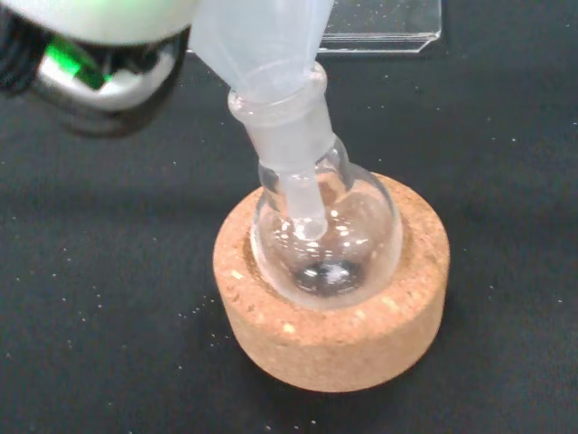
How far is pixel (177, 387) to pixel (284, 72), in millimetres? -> 114 millimetres
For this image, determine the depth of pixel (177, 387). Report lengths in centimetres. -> 18.7 centimetres
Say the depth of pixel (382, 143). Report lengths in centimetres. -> 26.8 centimetres
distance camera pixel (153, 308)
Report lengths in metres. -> 0.212 metres
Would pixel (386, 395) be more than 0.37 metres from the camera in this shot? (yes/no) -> no
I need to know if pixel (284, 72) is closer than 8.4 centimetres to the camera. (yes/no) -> no
